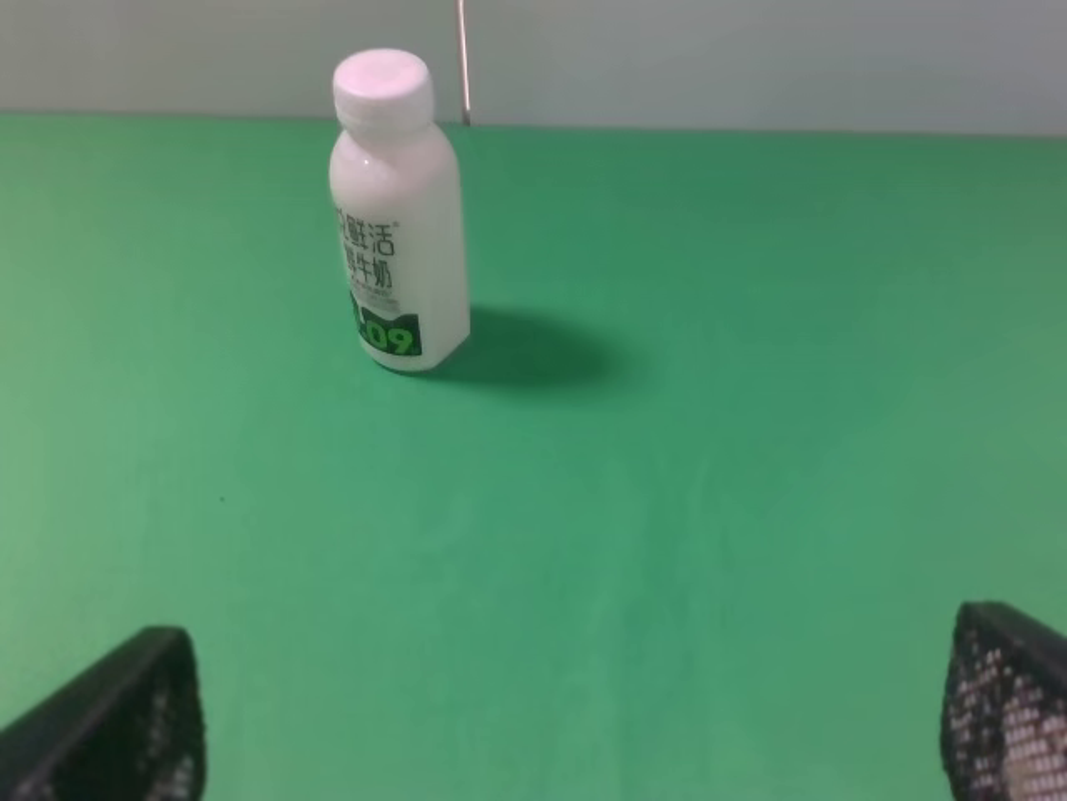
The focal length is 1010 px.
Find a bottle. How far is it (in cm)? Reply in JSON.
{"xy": [395, 219], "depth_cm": 43.5}
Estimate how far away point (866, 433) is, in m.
0.48
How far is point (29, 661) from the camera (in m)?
0.40
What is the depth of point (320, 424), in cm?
48.5
